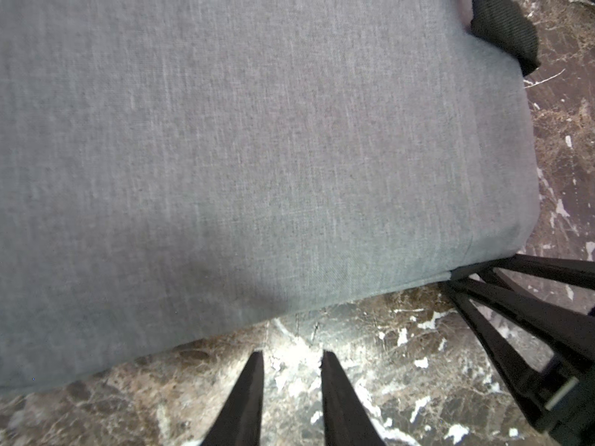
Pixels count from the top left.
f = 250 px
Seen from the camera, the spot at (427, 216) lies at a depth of 5.2 inches.
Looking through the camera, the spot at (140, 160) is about 3.4 inches away.
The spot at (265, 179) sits 4.0 inches from the camera.
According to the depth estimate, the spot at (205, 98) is 3.8 inches from the camera.
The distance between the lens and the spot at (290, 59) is 4.3 inches.
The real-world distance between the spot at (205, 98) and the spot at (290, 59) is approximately 1.6 inches.
